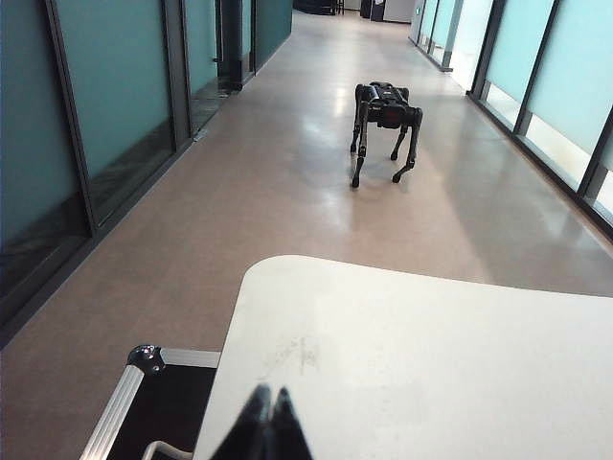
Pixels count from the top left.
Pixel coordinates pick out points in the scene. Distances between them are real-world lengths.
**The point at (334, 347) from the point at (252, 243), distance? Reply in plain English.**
5.4ft

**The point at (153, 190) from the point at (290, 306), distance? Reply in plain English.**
7.1ft

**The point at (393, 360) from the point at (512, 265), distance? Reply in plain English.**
6.0ft

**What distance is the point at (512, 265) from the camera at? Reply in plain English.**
I'd estimate 6.4ft.

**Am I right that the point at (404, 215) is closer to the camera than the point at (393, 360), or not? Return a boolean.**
False

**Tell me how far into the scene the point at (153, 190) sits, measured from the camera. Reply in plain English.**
7.7ft or so.

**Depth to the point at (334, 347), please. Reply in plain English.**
1.1ft.

